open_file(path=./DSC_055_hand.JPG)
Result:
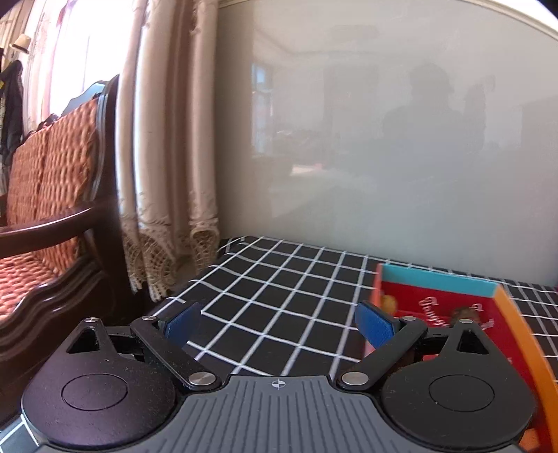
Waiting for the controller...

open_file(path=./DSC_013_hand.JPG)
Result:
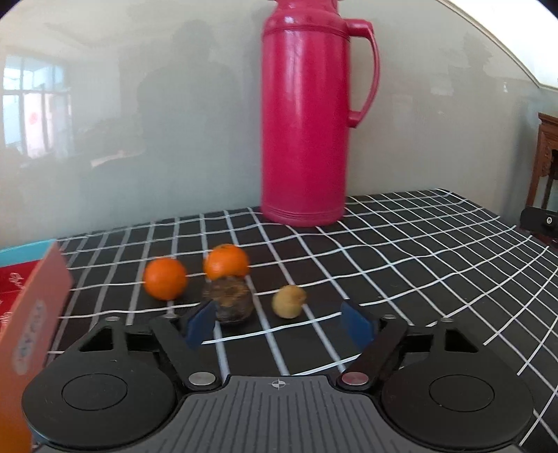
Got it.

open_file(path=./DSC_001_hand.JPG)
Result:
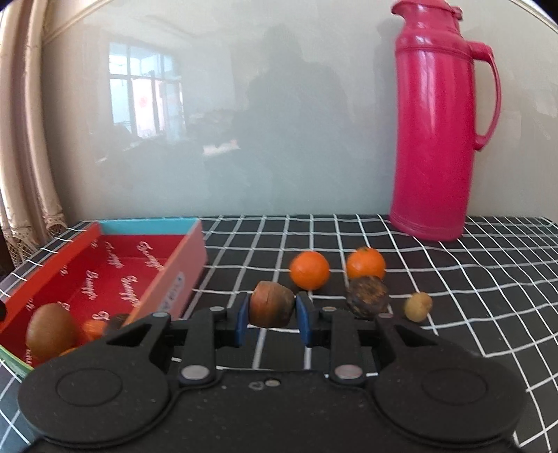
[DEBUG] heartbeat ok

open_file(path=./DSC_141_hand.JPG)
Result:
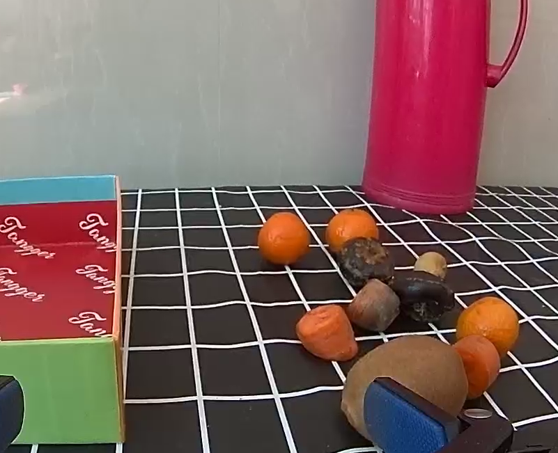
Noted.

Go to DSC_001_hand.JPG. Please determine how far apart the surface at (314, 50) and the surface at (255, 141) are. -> 7.7 inches
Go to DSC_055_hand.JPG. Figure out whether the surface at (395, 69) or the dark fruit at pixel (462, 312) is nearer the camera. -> The dark fruit at pixel (462, 312)
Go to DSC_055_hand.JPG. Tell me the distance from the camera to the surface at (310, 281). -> 13.7 inches
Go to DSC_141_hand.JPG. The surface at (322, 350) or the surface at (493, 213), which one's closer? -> The surface at (322, 350)
